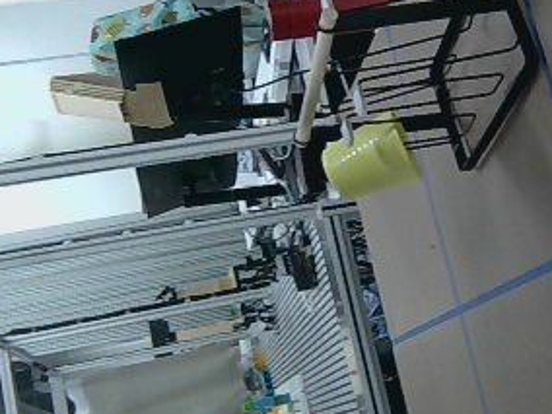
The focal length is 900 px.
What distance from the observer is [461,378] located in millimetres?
1134

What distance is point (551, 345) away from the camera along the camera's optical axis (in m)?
0.841

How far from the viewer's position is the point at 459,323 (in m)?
1.106

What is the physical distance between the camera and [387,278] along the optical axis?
4.678ft

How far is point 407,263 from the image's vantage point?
1303 mm

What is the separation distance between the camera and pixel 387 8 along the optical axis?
0.763 m

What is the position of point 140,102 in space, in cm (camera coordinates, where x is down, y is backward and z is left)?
(-26.8, -233.2, 33.9)

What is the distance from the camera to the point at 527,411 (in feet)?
3.069

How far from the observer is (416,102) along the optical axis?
1.113 metres

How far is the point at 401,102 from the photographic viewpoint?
1181mm
